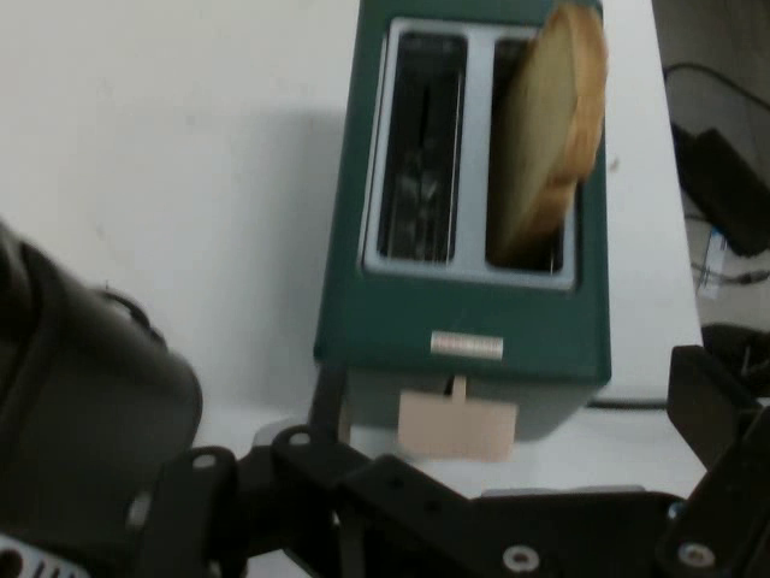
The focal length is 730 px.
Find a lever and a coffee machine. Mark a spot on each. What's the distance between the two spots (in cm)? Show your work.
Lever: at (457, 424), depth ≈ 32.3 cm
Coffee machine: at (72, 399), depth ≈ 30.0 cm
Difference across the image ≈ 16.0 cm
Depth difference = 32.3 - 30.0 = 2.3 cm
Total distance = √(difference across the image² + depth difference²) = √(16.0² + 2.3²) = 16.2 cm
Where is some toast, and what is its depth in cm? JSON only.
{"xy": [555, 133], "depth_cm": 31.8}
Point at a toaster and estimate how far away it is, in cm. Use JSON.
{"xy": [469, 308], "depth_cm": 31.7}
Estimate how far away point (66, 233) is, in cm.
51.6
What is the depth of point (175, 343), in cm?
48.6
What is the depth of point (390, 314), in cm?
31.6
